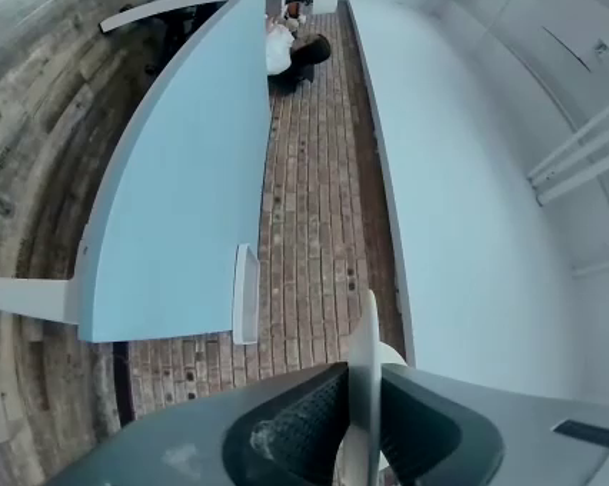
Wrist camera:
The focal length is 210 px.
[INFO] the point at column 496, row 335 depth from viewpoint (inches): 31.0
[INFO] the table located at column 177, row 202 depth from viewpoint (inches): 13.7
[INFO] the point at column 189, row 153 depth from viewpoint (inches): 14.7
[INFO] the point at column 266, row 262 depth from viewpoint (inches): 40.7
[INFO] the point at column 213, row 249 depth from viewpoint (inches): 20.2
[INFO] the point at column 313, row 102 depth from viewpoint (inches): 55.7
